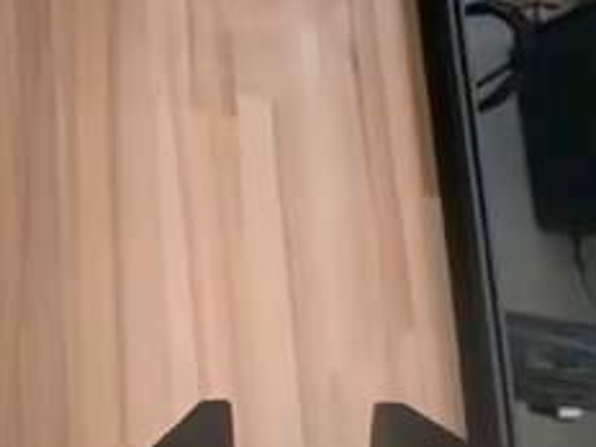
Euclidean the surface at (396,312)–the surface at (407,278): 2.2 centimeters
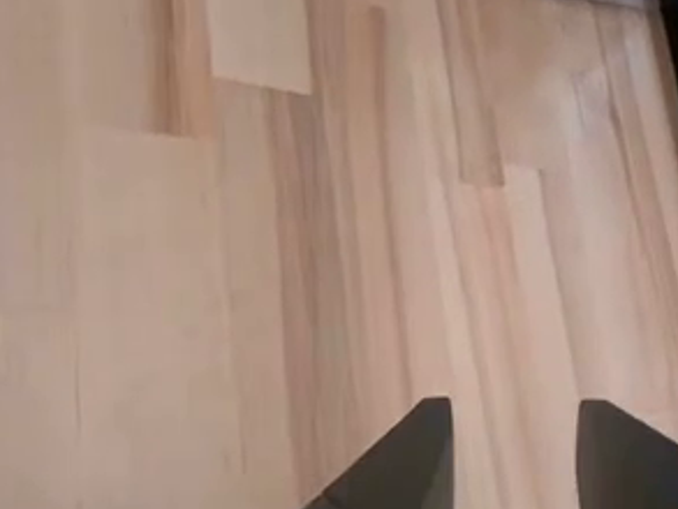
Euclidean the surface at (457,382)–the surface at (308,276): 7.7 centimeters
